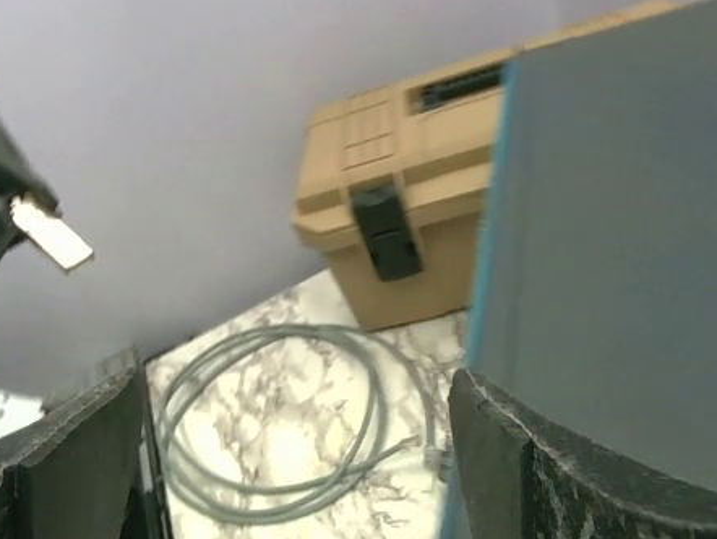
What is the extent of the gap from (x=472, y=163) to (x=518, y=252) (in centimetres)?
32.2

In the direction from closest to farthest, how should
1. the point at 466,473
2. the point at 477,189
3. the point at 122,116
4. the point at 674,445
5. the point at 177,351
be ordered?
1. the point at 466,473
2. the point at 674,445
3. the point at 477,189
4. the point at 122,116
5. the point at 177,351

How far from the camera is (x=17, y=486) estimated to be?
8.4 centimetres

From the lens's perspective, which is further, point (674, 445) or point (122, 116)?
point (122, 116)

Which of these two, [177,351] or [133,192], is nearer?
[133,192]

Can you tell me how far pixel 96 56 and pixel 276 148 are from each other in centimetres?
24.6

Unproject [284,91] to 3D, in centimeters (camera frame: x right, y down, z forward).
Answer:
(-9.5, -22.7, 82.0)

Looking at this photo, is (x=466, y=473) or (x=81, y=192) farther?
(x=81, y=192)

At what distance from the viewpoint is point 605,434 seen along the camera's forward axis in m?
0.229

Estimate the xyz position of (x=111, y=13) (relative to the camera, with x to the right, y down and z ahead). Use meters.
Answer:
(-0.279, -0.288, 0.710)

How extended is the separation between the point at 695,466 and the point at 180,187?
729 millimetres

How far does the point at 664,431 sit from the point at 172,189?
0.716 meters

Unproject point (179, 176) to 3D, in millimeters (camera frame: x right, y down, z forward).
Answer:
(-234, -121, 821)

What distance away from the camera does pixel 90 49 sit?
0.717 meters

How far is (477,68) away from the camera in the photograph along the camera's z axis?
73.9 cm

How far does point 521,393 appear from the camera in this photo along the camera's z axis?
0.839ft

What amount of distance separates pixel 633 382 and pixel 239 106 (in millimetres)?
669

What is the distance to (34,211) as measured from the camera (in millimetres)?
279

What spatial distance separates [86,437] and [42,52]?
72.1 cm

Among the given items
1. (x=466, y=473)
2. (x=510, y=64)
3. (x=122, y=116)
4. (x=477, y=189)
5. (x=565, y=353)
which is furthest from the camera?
(x=122, y=116)

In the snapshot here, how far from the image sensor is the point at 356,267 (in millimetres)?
689

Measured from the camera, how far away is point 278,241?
0.912 meters

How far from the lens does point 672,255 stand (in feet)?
0.918
